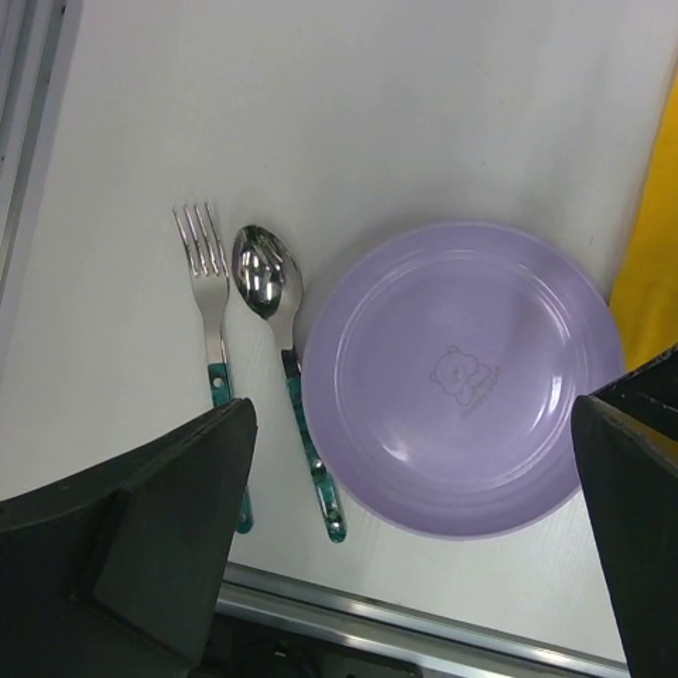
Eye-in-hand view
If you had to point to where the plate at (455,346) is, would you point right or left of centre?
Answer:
Right
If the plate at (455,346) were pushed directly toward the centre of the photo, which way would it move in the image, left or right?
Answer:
Left
